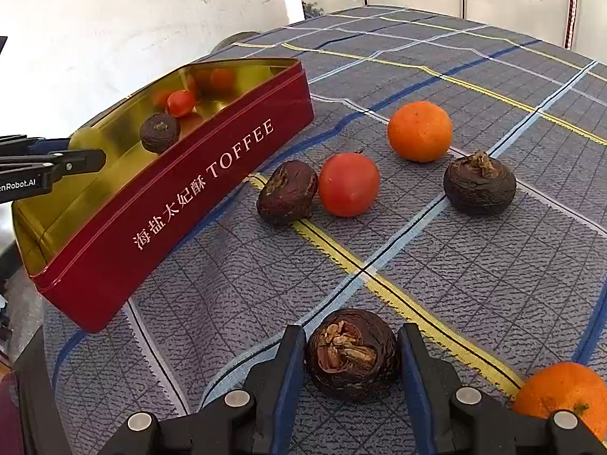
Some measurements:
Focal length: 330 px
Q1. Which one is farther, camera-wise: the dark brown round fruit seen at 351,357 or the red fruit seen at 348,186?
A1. red fruit

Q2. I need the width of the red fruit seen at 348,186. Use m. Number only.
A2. 0.030

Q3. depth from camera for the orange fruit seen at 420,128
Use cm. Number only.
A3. 18.0

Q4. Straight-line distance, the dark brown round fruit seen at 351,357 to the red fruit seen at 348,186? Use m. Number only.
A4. 0.085

